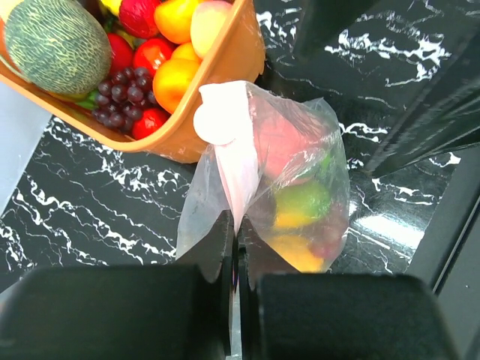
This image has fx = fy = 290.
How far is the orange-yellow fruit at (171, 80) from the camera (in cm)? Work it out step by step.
True span ≈ 6.3 cm
Opposite edges: (159, 103), (183, 59)
Span in the image = sqrt((183 - 159)^2 + (103 - 59)^2) = 50 px
Distance = focal length * true span / span in the image = 290 * 6.3 / 50 = 36.5 cm
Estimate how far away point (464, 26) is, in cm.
39.0
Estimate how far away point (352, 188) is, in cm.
40.0
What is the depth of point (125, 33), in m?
0.518
